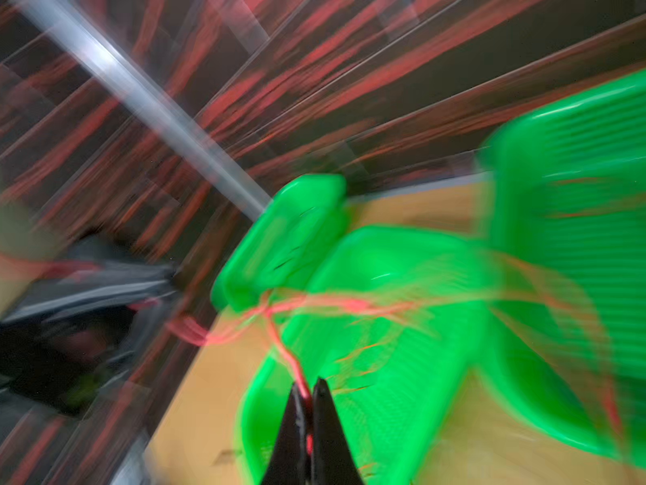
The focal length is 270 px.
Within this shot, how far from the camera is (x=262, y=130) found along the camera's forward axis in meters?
0.675

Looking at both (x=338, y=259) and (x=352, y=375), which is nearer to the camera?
(x=352, y=375)

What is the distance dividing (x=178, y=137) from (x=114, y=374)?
82.5 cm

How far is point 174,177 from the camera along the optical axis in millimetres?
801

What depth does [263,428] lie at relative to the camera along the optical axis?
1.316ft

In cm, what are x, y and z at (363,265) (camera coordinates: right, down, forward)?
(7.4, 3.9, 50.2)

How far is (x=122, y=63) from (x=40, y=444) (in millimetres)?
889

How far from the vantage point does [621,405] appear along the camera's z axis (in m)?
0.261

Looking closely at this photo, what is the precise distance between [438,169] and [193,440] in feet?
2.488

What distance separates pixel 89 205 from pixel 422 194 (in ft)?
2.658

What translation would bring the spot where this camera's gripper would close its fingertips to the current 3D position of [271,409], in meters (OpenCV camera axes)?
(-0.074, 0.193, 0.324)

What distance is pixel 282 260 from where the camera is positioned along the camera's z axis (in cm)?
75.0

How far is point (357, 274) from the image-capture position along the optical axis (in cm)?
50.7

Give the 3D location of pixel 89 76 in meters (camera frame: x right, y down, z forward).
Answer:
(-0.604, -0.400, 0.660)

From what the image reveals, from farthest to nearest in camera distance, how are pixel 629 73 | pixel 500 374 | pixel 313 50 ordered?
pixel 313 50
pixel 629 73
pixel 500 374

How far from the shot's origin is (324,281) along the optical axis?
0.484 meters

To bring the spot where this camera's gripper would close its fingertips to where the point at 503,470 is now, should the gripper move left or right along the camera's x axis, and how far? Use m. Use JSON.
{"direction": "right", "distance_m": 0.188}

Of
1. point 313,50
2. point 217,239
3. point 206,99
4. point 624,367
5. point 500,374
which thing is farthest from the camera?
point 217,239

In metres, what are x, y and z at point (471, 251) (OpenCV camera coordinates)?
(0.173, 0.010, 0.329)

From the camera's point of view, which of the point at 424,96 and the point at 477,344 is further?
the point at 424,96

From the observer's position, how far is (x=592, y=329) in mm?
301

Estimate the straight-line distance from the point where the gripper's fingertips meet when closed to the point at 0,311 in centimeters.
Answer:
15.1

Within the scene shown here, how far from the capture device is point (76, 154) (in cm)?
64.1

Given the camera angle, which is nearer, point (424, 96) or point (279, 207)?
point (424, 96)

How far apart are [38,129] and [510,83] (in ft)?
3.117

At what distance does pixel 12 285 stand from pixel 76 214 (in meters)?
0.693

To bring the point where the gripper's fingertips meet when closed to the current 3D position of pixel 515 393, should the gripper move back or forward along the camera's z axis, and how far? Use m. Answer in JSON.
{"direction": "forward", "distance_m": 0.142}
